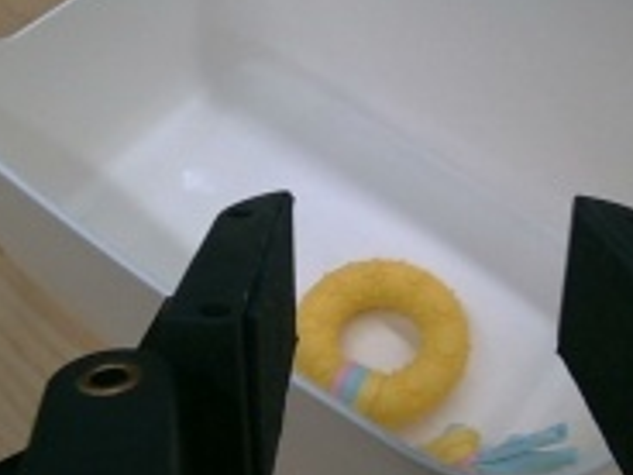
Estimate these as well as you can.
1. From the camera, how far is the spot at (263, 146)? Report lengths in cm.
around 36.7 cm
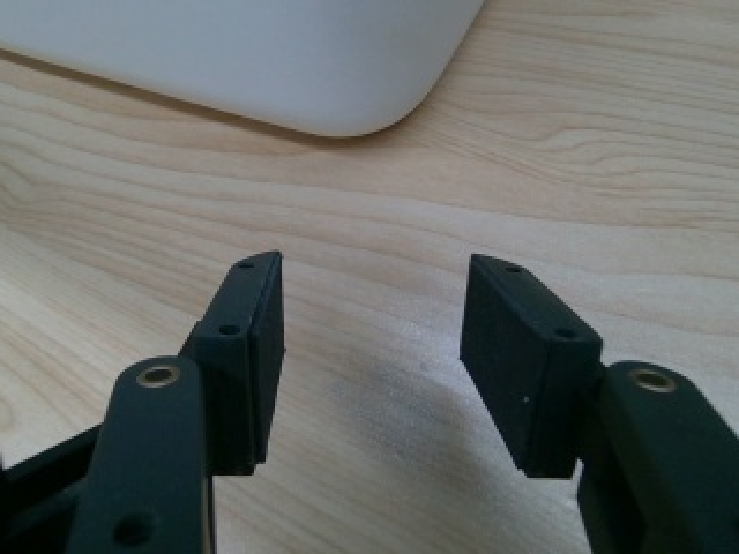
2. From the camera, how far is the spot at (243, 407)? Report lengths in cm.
around 7.4 cm
